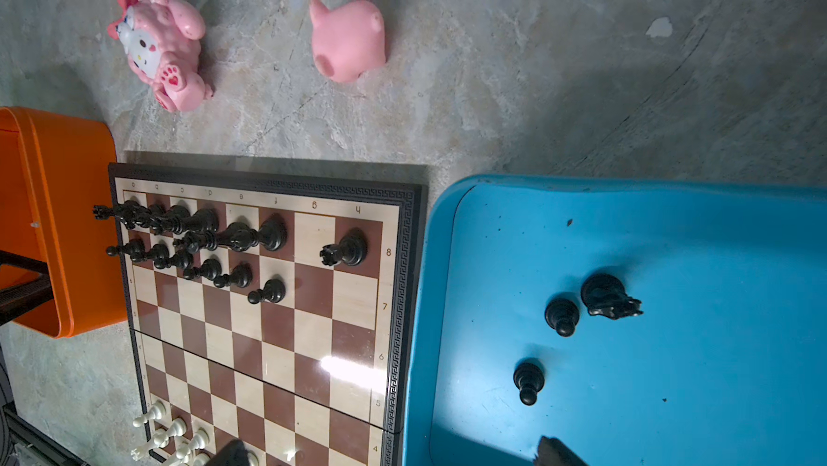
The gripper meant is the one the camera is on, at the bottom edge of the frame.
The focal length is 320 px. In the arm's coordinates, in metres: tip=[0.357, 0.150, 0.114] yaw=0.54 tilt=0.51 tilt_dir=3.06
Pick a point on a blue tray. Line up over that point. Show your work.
Blue tray: at (707, 438)
Spot straight below the gripper: (459, 337)
Offset right in the image ≈ 0.116 m
Offset up in the image ≈ -0.030 m
Image right, in the arm's axes = (cos(yaw), sin(yaw)) = (cos(0.54), sin(0.54)) = (0.858, 0.514)
Image up, in the arm's axes = (-sin(yaw), cos(yaw)) = (-0.514, 0.858)
Move = offset right × image right + offset up × image up = 0.116 × (0.858, 0.514) + (-0.030) × (-0.514, 0.858) = (0.115, 0.034) m
New position = tip + move = (0.357, 0.150) + (0.115, 0.034) = (0.472, 0.184) m
Distance to move = √(0.115² + 0.034²) = 0.120 m
Lined up before moving (within 0.02 m)? 0.120 ≥ 0.02, so no
